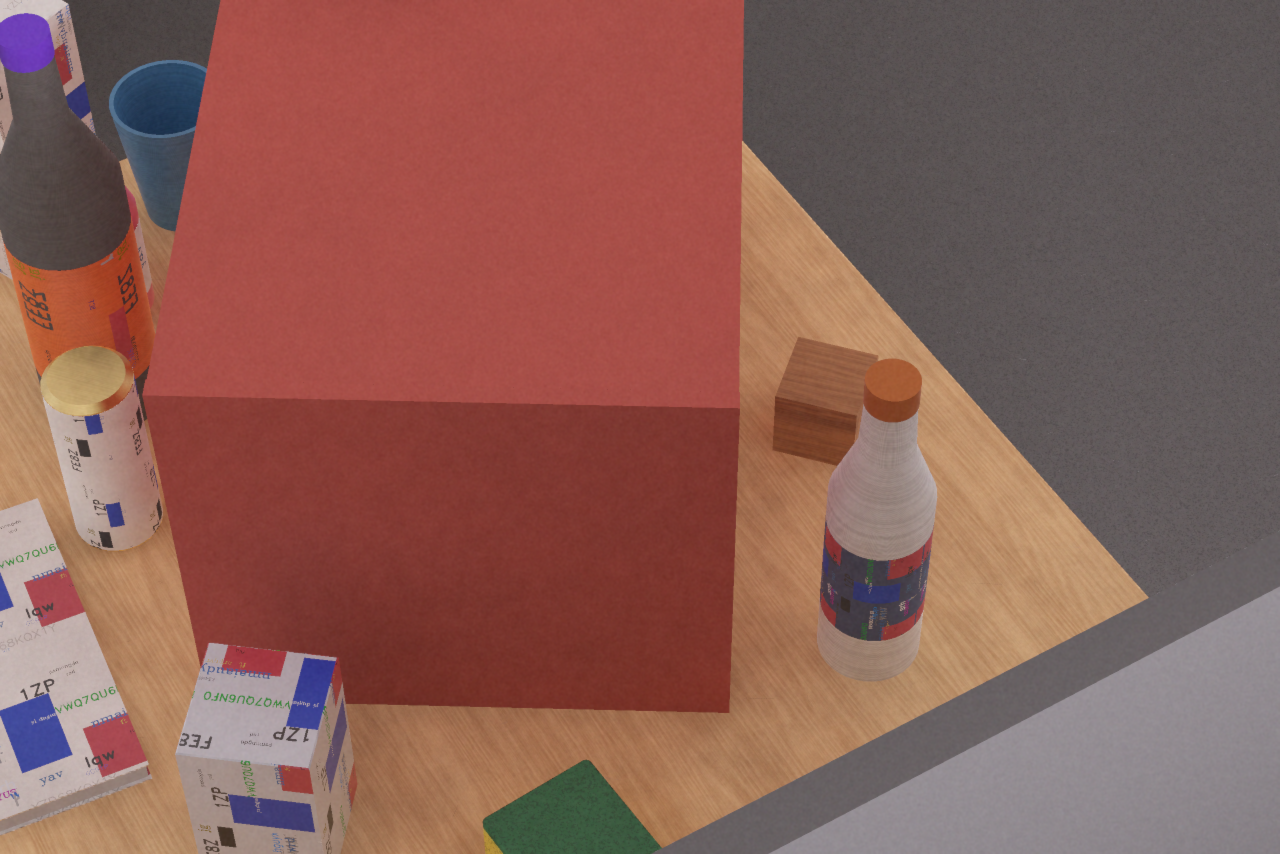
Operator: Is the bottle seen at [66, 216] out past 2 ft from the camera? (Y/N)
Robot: Y
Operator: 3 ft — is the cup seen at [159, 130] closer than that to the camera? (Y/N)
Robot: N
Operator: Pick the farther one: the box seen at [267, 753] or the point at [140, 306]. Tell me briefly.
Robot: the point at [140, 306]
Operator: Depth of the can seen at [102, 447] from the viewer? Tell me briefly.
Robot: The depth is 5.3 ft.
